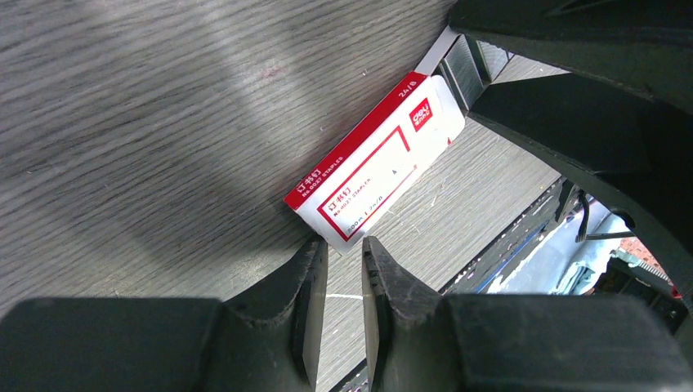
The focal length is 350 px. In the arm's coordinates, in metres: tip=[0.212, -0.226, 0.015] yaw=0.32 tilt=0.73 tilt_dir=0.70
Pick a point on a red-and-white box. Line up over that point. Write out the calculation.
Red-and-white box: at (345, 195)
Going straight down, the gripper lands at: (340, 240)
Error right in the picture ~ -0.004 m
Error up in the picture ~ 0.028 m
Picture right, in the arm's axes = (cos(yaw), sin(yaw)) = (cos(0.32), sin(0.32)) = (0.949, 0.315)
Picture up, in the arm's axes = (-sin(yaw), cos(yaw)) = (-0.315, 0.949)
Move = error right * picture right + error up * picture up = -0.004 * (0.949, 0.315) + 0.028 * (-0.315, 0.949) = (-0.013, 0.025) m
New position = tip + move = (0.212, -0.226) + (-0.013, 0.025) = (0.199, -0.201) m
Distance to move = sqrt((-0.013)**2 + 0.025**2) = 0.028 m
Lined up to begin with (within 0.02 m)? 0.028 >= 0.02, so no
